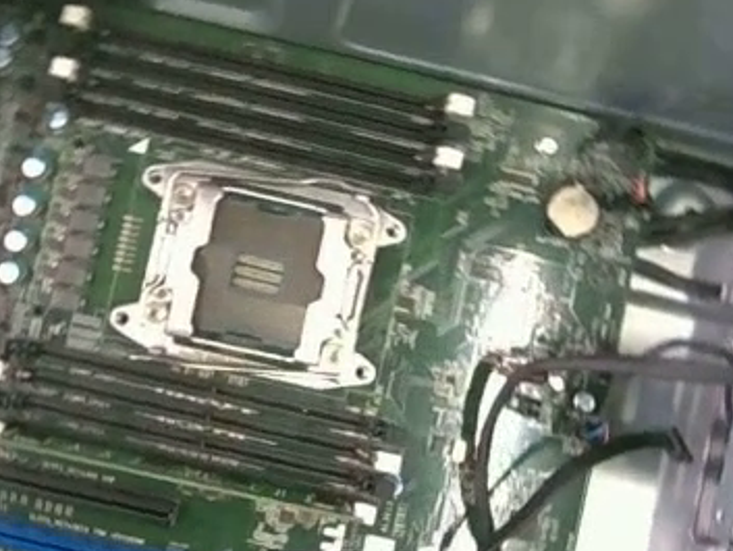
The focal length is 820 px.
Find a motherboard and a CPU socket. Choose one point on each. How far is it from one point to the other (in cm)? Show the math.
Motherboard: at (175, 281), depth: about 30.8 cm
CPU socket: at (258, 275), depth: about 31.4 cm
Difference across the image: about 3.1 cm
Depth difference = 31.4 - 30.8 = 0.6 cm
Total distance = sqrt(difference across the image^2 + depth difference^2) = sqrt(3.1^2 + 0.6^2) = 3.2 cm
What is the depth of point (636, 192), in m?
0.32
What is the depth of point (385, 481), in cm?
30.9
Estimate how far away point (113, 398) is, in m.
0.31
